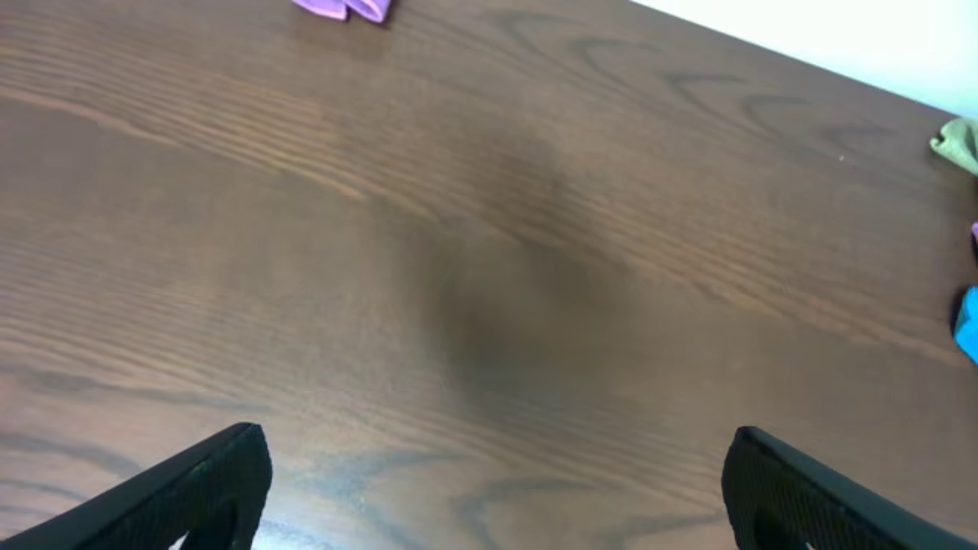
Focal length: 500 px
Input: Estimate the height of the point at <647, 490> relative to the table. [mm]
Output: 0 millimetres
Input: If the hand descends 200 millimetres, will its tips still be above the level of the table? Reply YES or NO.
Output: YES
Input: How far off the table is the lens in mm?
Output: 386 millimetres
